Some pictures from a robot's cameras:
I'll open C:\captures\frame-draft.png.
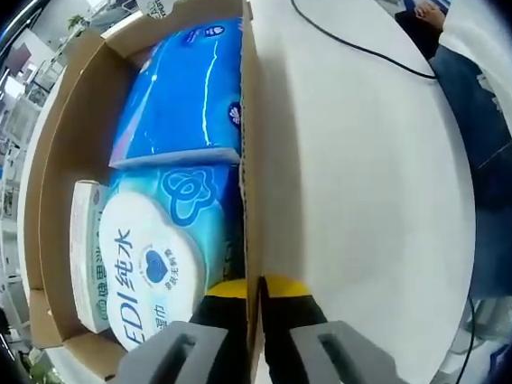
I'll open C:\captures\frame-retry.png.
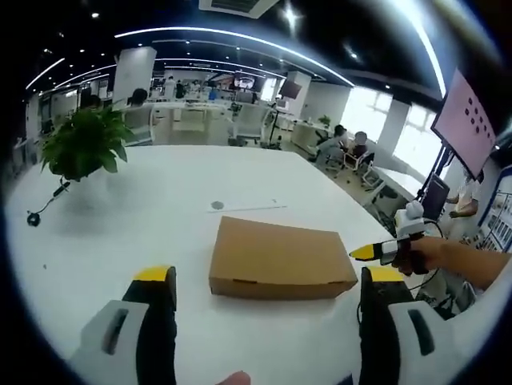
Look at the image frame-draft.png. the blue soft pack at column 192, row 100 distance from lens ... 3.8 in.
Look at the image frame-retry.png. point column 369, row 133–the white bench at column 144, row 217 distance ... 224.5 in.
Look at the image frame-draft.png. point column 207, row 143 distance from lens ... 3.6 in.
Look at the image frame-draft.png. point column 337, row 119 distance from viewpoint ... 5.7 in.
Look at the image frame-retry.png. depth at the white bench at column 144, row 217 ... 15.8 in.
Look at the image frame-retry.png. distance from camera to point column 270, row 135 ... 152.8 in.
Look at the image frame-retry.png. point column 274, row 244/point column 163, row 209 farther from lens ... Point column 163, row 209.
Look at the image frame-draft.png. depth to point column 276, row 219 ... 5.4 in.
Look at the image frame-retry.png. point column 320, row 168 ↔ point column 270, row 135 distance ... 56.4 in.
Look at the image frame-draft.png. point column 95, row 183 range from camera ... 3.7 in.
